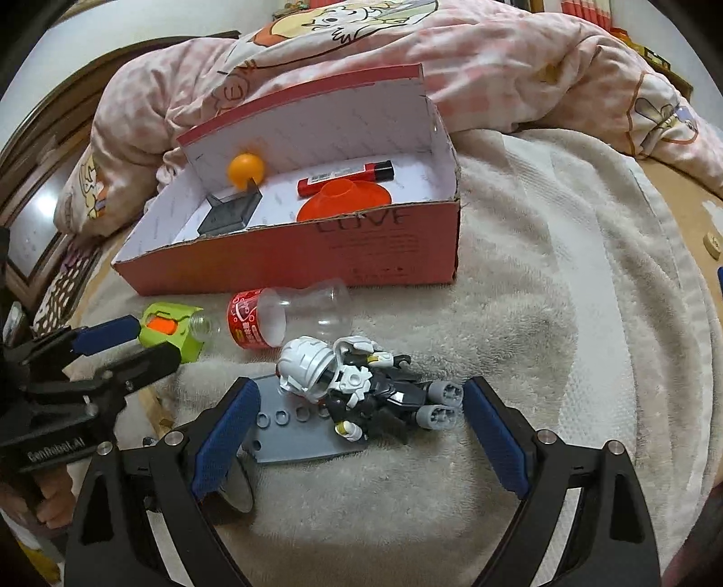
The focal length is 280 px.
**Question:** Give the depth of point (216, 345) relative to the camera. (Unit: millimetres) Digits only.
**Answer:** 157

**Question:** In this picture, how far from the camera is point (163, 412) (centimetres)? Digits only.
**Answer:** 12.8

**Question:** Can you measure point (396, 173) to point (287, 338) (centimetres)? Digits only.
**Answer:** 16.8

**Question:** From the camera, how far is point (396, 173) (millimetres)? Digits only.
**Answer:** 219

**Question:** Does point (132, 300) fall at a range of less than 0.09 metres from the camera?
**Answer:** No

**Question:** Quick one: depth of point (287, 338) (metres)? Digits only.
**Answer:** 0.137

